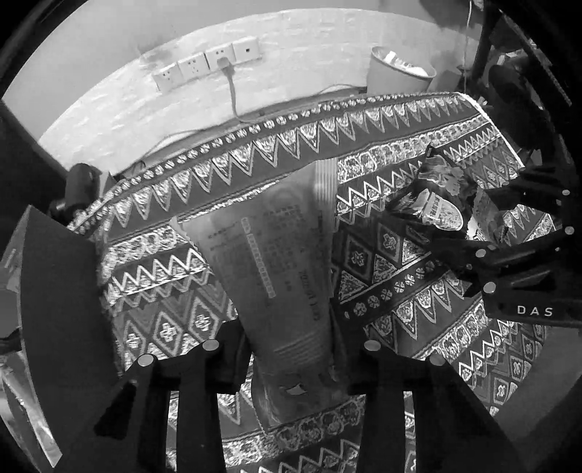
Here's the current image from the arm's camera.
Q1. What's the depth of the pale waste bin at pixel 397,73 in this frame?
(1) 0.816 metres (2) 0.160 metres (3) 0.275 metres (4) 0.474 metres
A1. (4)

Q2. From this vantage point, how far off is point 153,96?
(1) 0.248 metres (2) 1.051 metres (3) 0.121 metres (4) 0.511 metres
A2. (4)

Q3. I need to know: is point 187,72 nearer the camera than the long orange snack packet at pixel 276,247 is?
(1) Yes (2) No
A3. (2)

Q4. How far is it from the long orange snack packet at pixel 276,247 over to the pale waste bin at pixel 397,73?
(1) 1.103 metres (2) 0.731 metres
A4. (2)

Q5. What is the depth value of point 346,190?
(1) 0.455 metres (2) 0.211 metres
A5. (2)

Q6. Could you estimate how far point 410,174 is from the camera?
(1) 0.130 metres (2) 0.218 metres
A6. (2)

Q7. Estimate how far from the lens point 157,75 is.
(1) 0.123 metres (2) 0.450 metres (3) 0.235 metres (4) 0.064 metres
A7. (2)

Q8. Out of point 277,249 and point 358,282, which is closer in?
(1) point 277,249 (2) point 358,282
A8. (1)

